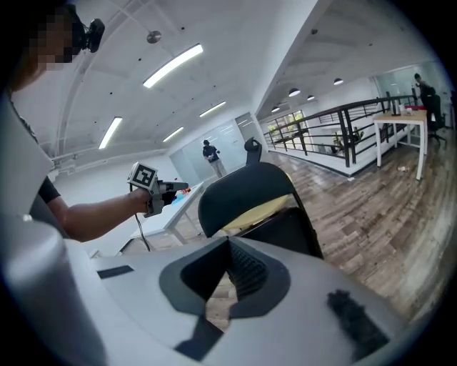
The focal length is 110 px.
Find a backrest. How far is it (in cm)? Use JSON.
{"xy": [254, 184], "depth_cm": 45.9}
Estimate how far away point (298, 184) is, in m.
1.703
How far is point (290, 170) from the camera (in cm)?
230.1
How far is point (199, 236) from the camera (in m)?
1.653
